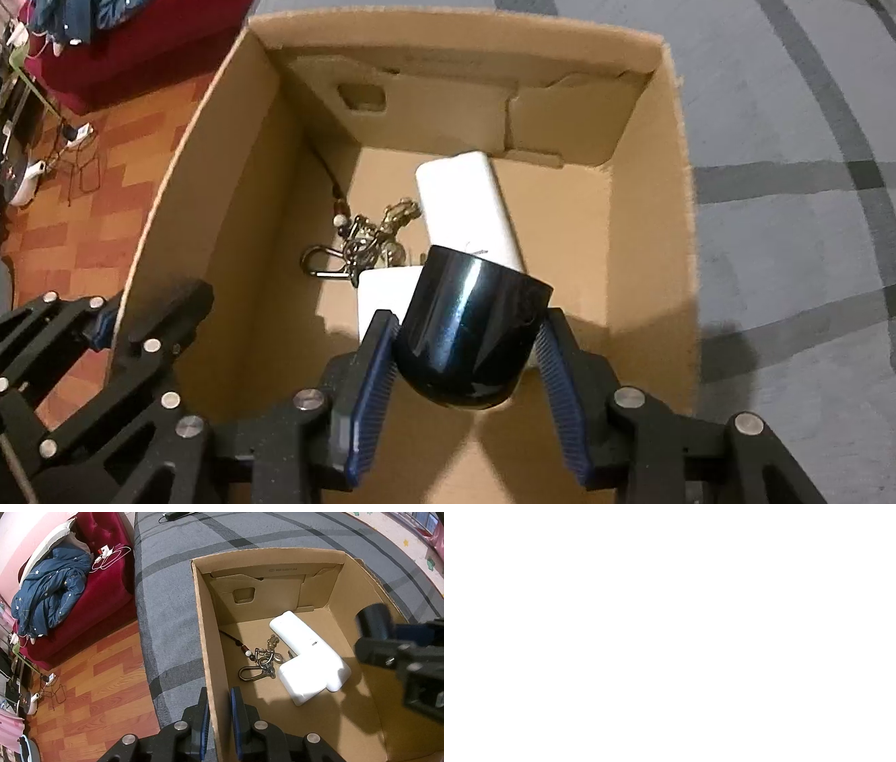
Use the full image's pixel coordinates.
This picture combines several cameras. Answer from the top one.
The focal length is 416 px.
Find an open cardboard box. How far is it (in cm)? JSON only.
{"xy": [457, 33], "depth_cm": 18.3}
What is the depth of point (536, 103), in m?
0.223
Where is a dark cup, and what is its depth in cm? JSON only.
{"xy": [474, 329], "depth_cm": 10.3}
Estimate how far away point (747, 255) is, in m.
0.232
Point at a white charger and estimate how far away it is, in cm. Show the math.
Location: (467, 211)
Opposite edges: (426, 230), (506, 207)
Size in the image = sqrt((506 - 426)^2 + (230 - 207)^2) = 83 px
Real size ≈ 4.9 cm
Depth = focal length * real size / size in the image = 416 * 4.9 / 83 = 24.6 cm
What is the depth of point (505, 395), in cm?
10.9
